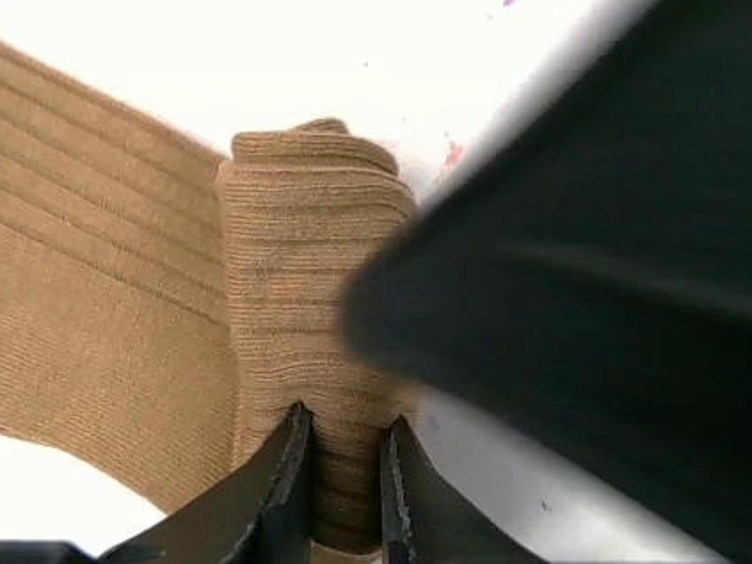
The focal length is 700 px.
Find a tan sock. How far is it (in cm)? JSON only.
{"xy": [24, 246], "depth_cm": 15.9}
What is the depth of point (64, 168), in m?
0.160
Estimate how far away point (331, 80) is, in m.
0.169
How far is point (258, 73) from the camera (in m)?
0.166
